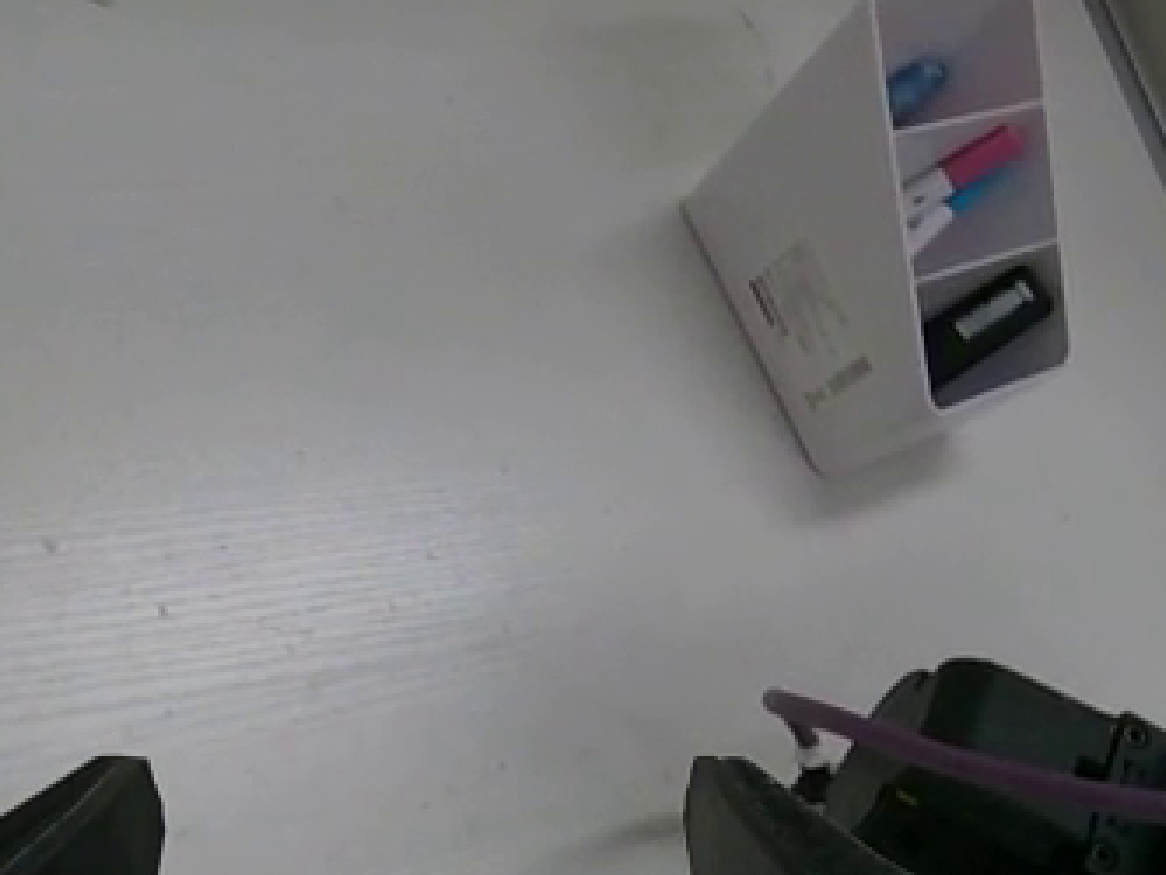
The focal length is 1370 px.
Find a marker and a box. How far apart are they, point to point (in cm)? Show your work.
Marker: at (978, 159), depth ≈ 54.9 cm
Box: at (800, 215), depth ≈ 54.5 cm
Gap in the image plane ≈ 7.8 cm
Depth gap = 54.9 − 54.5 = 0.4 cm
Total distance = √(gap in the image plane² + depth gap²) = √(7.8² + 0.4²) = 7.8 cm
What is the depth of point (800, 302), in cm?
56.1
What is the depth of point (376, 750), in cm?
46.7
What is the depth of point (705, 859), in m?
0.137
